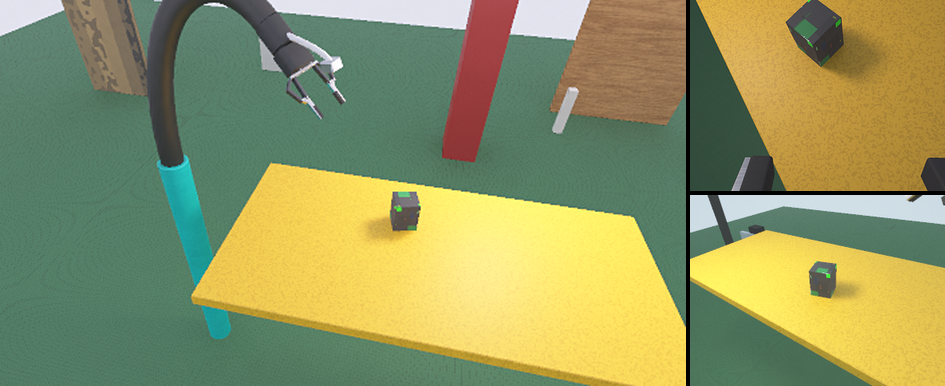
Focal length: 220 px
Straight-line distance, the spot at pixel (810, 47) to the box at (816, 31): 3 centimeters.
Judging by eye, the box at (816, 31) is 34 centimeters from the camera.
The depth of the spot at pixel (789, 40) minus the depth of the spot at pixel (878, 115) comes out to 7 centimeters.
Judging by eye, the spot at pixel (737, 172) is 129 centimeters from the camera.
